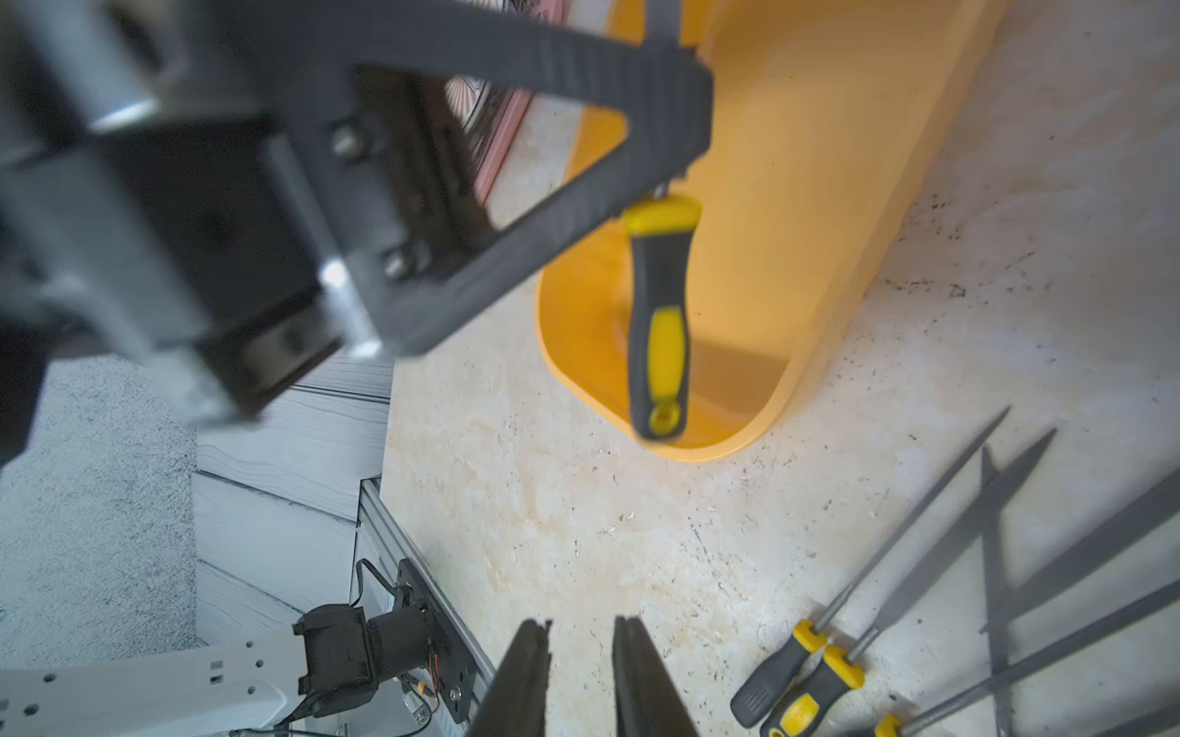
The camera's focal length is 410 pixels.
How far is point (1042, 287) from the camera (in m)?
0.147
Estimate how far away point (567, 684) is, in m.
0.322
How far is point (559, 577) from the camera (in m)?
0.332
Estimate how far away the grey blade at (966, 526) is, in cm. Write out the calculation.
Actual size ~ 9.8 cm
Edge pixels: (877, 628), (1053, 429)
Size in the image = sqrt((1053 - 877)**2 + (628 - 429)**2) = 266 px
Depth = focal length * actual size / size in the image = 410 * 9.8 / 266 = 15.1 cm
